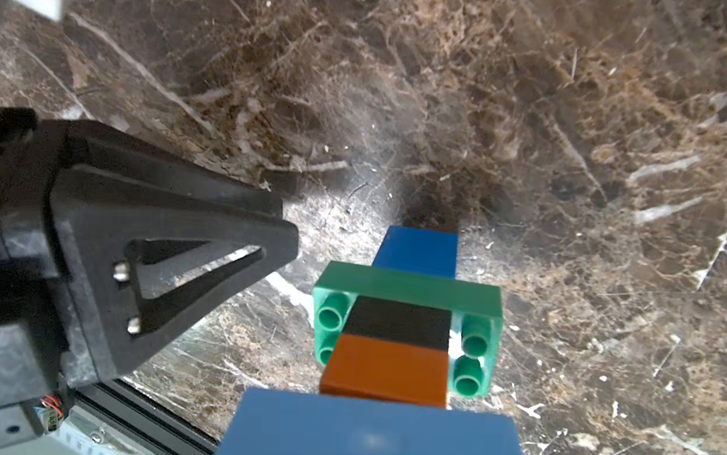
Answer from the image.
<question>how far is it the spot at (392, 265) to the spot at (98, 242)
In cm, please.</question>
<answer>9.6 centimeters.</answer>
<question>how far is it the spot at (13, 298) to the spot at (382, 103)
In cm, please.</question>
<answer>13.9 centimeters.</answer>
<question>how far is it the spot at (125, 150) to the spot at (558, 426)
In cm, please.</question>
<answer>24.5 centimeters.</answer>
